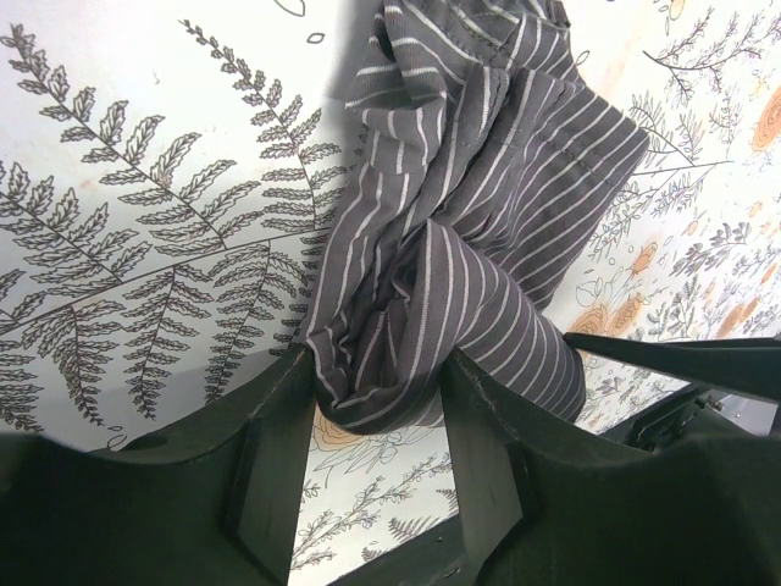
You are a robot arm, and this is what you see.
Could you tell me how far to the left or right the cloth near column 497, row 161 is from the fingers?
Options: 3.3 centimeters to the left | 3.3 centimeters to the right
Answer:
3.3 centimeters to the right
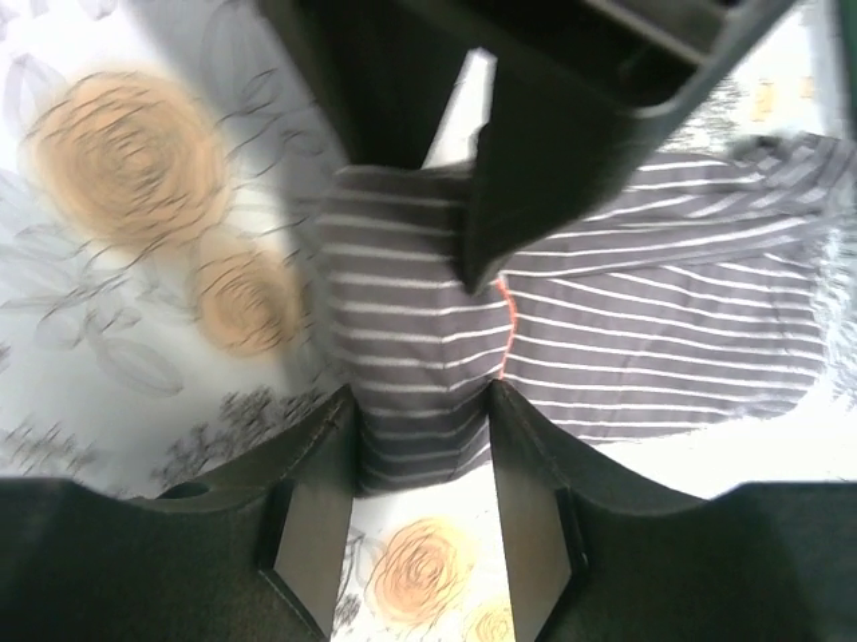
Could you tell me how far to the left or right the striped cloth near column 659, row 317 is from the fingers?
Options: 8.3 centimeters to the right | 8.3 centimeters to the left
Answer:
8.3 centimeters to the right
